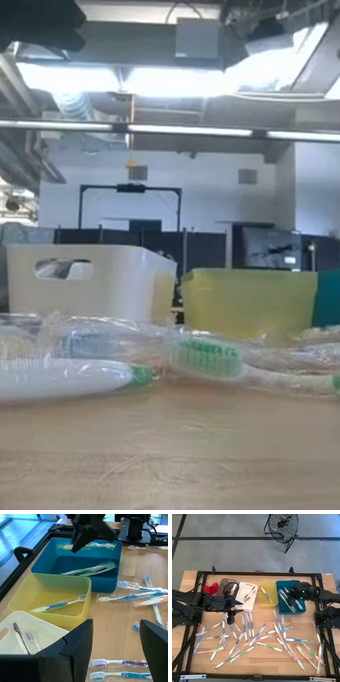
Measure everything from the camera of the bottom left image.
**Question:** Please find the distance between the yellow bin at pixel (40, 588) and the gripper's fingertips. Measure in mm. Tell me briefly.
**Answer:** 403 mm in a straight line.

